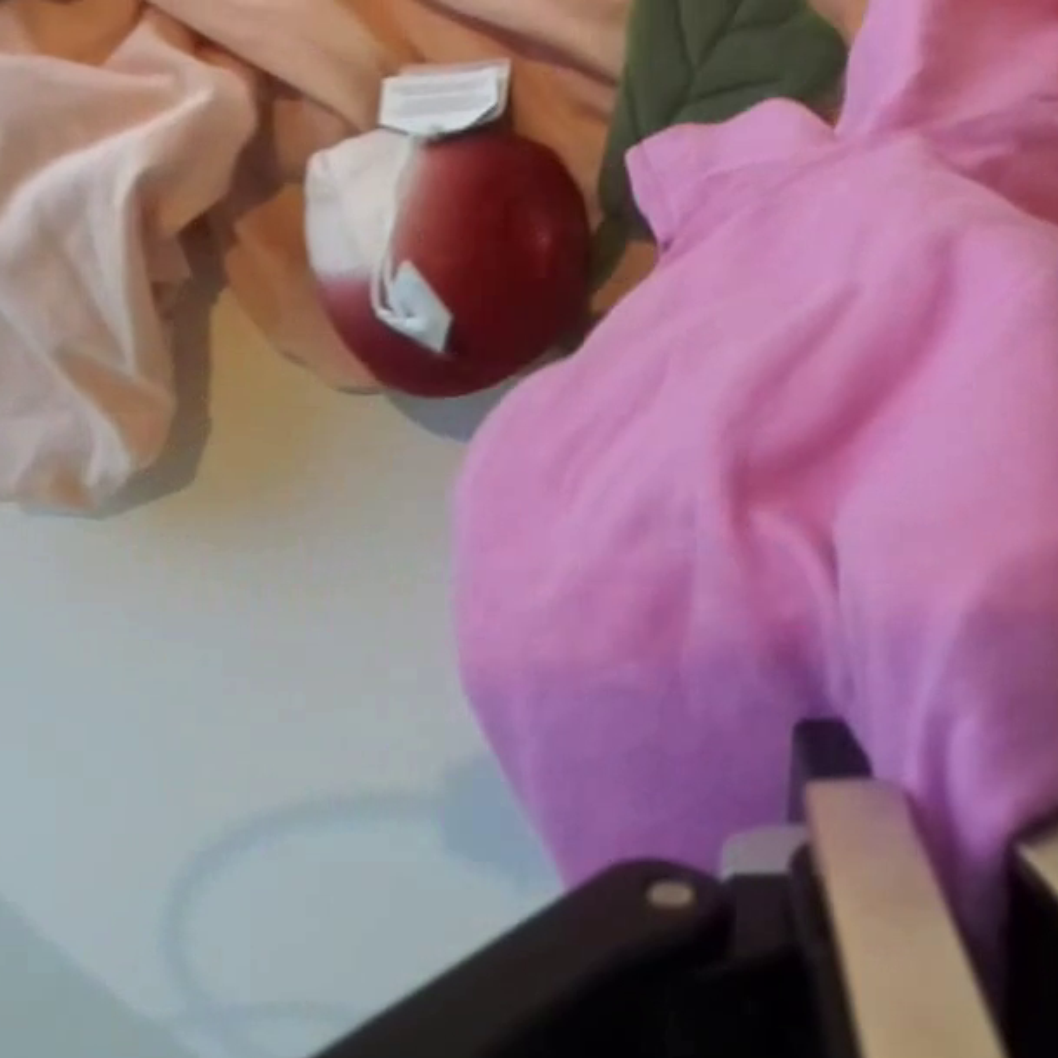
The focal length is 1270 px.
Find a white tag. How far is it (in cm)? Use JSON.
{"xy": [435, 101], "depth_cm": 35.2}
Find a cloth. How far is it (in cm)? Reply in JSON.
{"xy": [94, 124], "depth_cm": 34.4}
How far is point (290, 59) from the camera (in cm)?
35.5
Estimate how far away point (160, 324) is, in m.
0.383
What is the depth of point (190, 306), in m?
0.416
